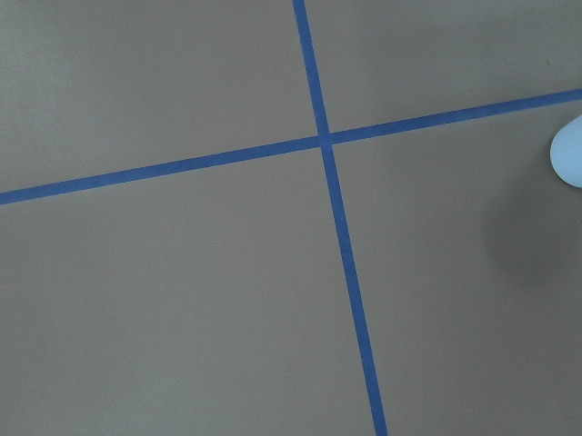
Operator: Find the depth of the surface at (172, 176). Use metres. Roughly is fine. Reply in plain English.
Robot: Somewhere near 0.35 m.
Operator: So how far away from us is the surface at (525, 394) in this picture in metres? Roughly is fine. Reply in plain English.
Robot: 0.35 m from the camera.
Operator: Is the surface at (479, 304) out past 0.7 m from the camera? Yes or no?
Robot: no
